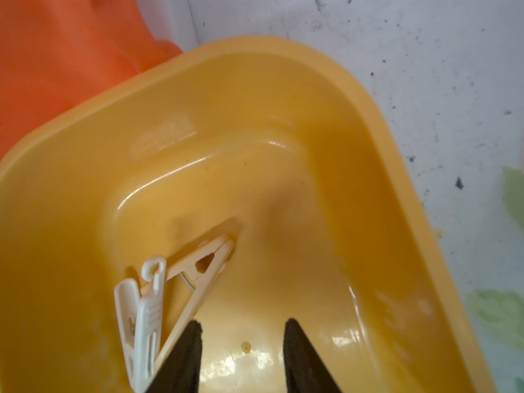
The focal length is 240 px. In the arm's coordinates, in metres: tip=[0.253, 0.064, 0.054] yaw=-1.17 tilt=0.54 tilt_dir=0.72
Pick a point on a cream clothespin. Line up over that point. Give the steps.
Cream clothespin: at (193, 260)
Where the gripper would land: (256, 293)
Gap right in the image ~ -0.032 m
Gap up in the image ~ 0.019 m
Image right, in the arm's axes = (cos(yaw), sin(yaw)) = (cos(-1.17), sin(-1.17)) = (0.390, -0.921)
Image up, in the arm's axes = (-sin(yaw), cos(yaw)) = (0.921, 0.390)
Move = gap right * image right + gap up * image up = -0.032 * (0.390, -0.921) + 0.019 * (0.921, 0.390) = (0.005, 0.037) m
New position = tip + move = (0.253, 0.064) + (0.005, 0.037) = (0.258, 0.101) m
Distance to move = sqrt(0.005**2 + 0.037**2) = 0.037 m
Already lined up (within 0.02 m)? 0.037 >= 0.02, so no
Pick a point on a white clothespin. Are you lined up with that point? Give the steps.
White clothespin: at (143, 321)
Where the gripper would land: (256, 293)
Gap right in the image ~ -0.052 m
Gap up in the image ~ -0.006 m
Image right, in the arm's axes = (cos(yaw), sin(yaw)) = (cos(-1.17), sin(-1.17)) = (0.390, -0.921)
Image up, in the arm's axes = (-sin(yaw), cos(yaw)) = (0.921, 0.390)
Move = gap right * image right + gap up * image up = -0.052 * (0.390, -0.921) + (-0.006) * (0.921, 0.390) = (-0.026, 0.046) m
New position = tip + move = (0.253, 0.064) + (-0.026, 0.046) = (0.227, 0.110) m
Distance to move = sqrt((-0.026)**2 + 0.046**2) = 0.053 m
Lined up (within 0.02 m)? 0.053 >= 0.02, so no
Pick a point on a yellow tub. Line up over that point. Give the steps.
Yellow tub: at (55, 192)
Where the gripper would land: (256, 293)
Gap right in the image ~ -0.091 m
Gap up in the image ~ 0.052 m
Image right, in the arm's axes = (cos(yaw), sin(yaw)) = (cos(-1.17), sin(-1.17)) = (0.390, -0.921)
Image up, in the arm's axes = (-sin(yaw), cos(yaw)) = (0.921, 0.390)
Move = gap right * image right + gap up * image up = -0.091 * (0.390, -0.921) + 0.052 * (0.921, 0.390) = (0.012, 0.104) m
New position = tip + move = (0.253, 0.064) + (0.012, 0.104) = (0.265, 0.168) m
Distance to move = sqrt(0.012**2 + 0.104**2) = 0.105 m
Already lined up (within 0.02 m)? 0.105 >= 0.02, so no
